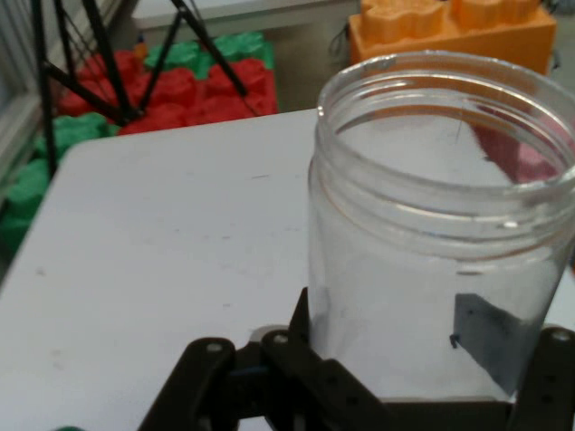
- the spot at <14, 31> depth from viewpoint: 1.031 meters
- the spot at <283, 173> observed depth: 0.728 meters
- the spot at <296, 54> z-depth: 2.280 meters
